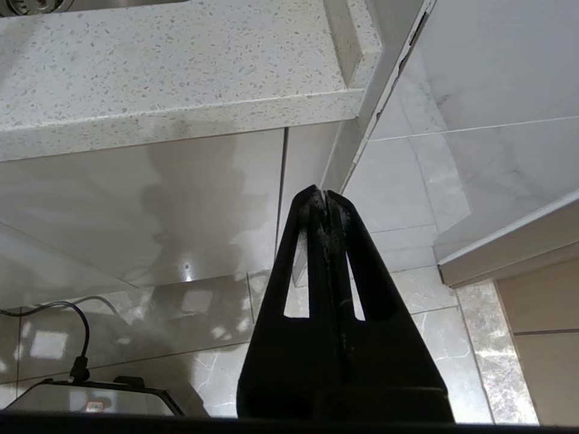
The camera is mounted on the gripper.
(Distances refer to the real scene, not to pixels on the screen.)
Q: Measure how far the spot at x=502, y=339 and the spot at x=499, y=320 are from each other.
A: 5.1 centimeters
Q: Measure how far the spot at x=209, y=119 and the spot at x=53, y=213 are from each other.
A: 28.0 centimeters
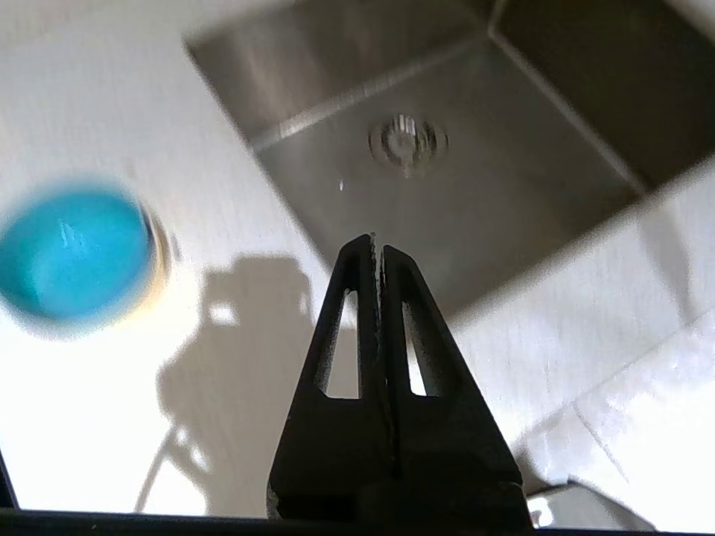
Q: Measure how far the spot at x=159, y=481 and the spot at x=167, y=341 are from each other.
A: 10.7 centimeters
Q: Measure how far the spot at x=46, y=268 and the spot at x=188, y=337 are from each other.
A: 12.4 centimeters
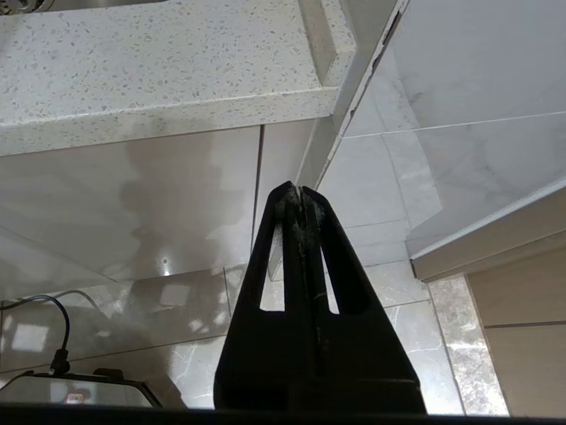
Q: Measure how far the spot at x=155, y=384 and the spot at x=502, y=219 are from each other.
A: 88.4 centimeters
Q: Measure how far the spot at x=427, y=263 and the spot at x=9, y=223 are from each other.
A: 95.0 centimeters
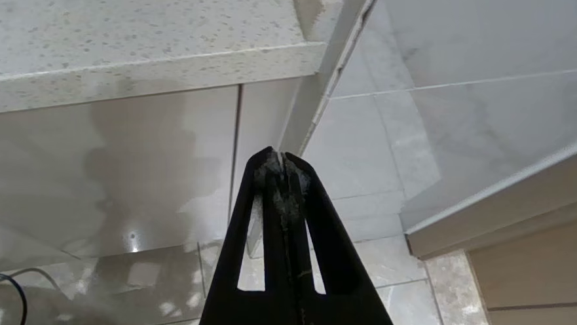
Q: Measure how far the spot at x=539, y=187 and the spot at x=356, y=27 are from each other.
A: 62.2 centimeters
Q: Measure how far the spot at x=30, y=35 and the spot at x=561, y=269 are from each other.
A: 101.9 centimeters
